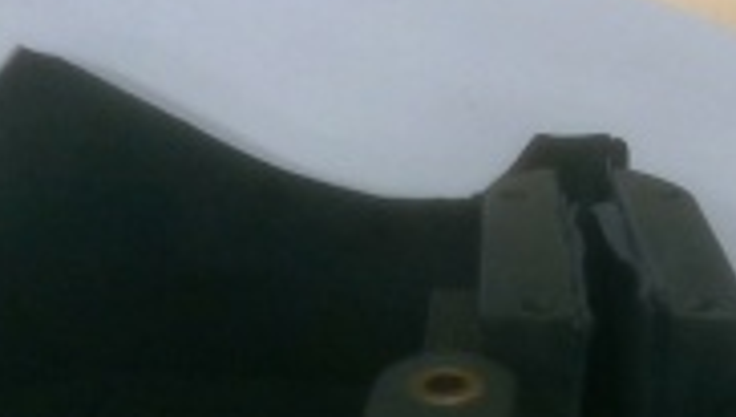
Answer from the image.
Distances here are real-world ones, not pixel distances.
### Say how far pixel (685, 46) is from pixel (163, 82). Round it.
Around 5 inches.

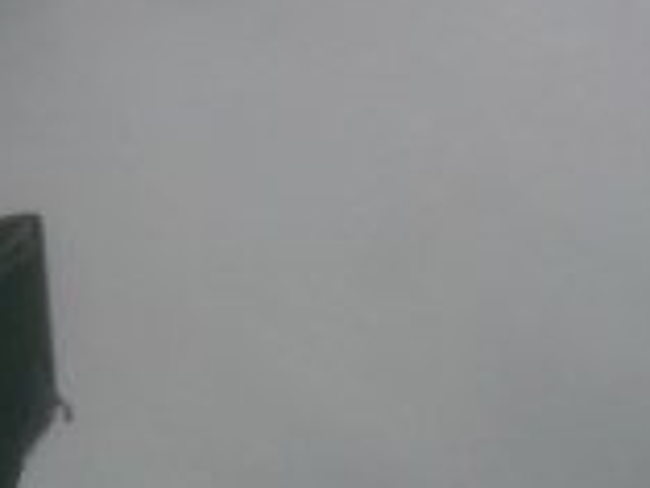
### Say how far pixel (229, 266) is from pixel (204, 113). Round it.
Around 3 inches.

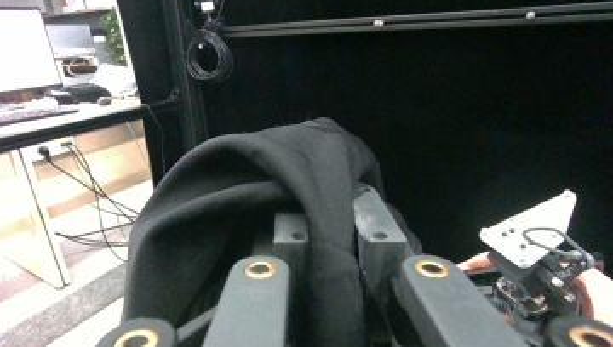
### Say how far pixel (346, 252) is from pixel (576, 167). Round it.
Around 42 inches.

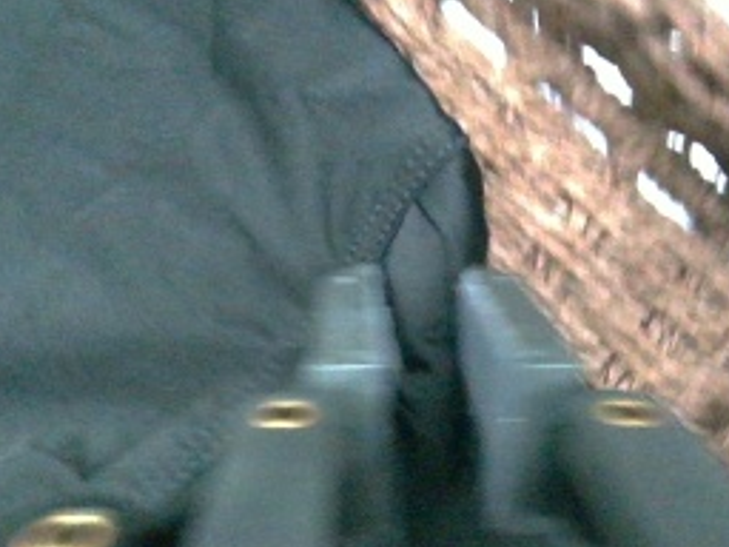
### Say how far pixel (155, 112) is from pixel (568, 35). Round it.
Around 3 inches.

